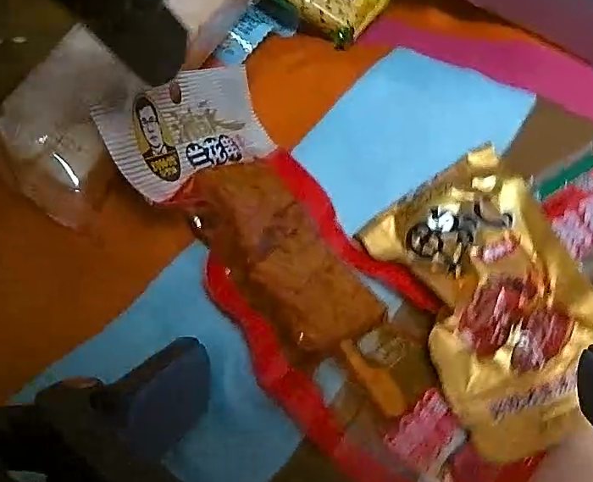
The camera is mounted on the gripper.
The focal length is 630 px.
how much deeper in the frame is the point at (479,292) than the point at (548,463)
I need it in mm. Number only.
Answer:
31
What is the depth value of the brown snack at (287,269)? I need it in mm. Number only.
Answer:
177
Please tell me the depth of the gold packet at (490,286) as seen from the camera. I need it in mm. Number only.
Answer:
191
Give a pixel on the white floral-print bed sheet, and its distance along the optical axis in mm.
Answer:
not in this picture
